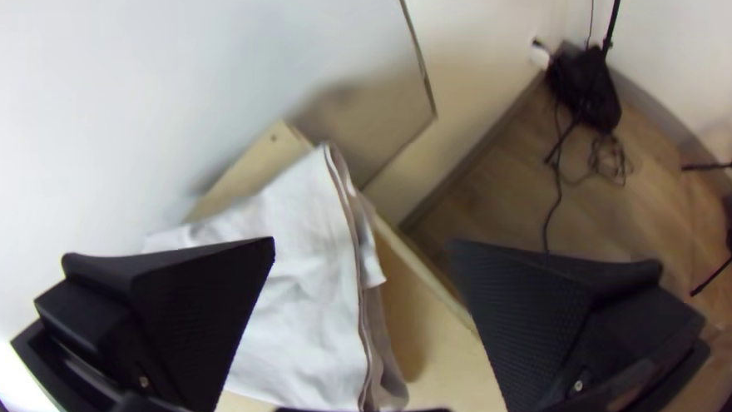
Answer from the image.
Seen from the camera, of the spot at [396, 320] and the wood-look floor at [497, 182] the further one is the wood-look floor at [497, 182].
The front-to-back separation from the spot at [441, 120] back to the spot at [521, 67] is 11.1 cm.
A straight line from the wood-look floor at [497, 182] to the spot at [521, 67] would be 45.6 cm long.
